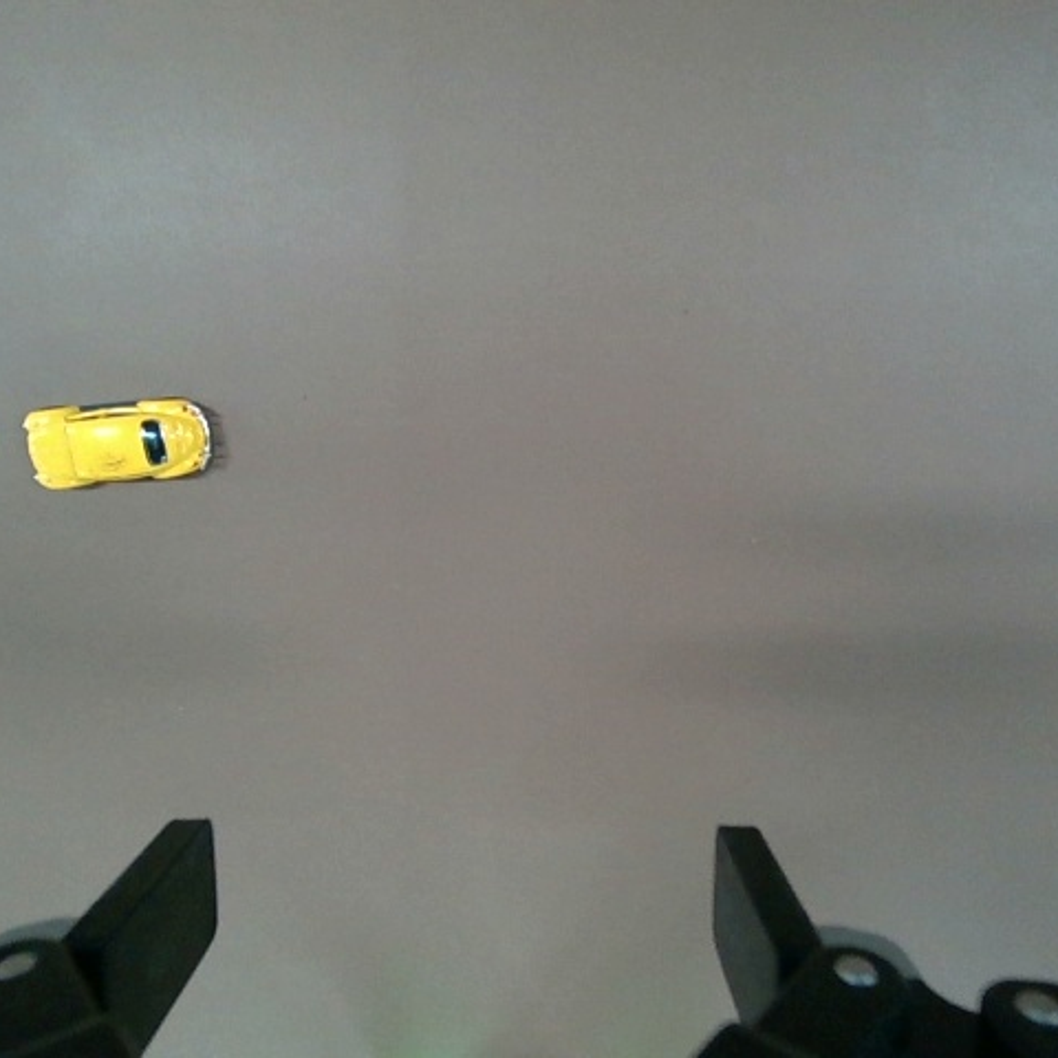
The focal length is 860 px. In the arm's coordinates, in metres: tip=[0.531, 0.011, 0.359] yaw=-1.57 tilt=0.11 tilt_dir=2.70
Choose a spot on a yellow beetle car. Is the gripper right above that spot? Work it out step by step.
Yellow beetle car: pixel (84, 446)
Where the gripper would land: (532, 504)
Gap right in the image ≈ -0.251 m
Gap up in the image ≈ 0.040 m
Image right, in the arm's axes = (cos(yaw), sin(yaw)) = (cos(-1.57), sin(-1.57)) = (0.001, -1.000)
Image up, in the arm's axes = (-sin(yaw), cos(yaw)) = (1.000, 0.001)
Move = gap right × image right + gap up × image up = -0.251 × (0.001, -1.000) + 0.040 × (1.000, 0.001) = (0.040, 0.251) m
Goal = tip + move = (0.531, 0.011) + (0.040, 0.251) = (0.571, 0.262) m
Distance to move = √(0.040² + 0.251²) = 0.254 m
Lined up (within 0.02 m)? 0.254 ≥ 0.02, so no
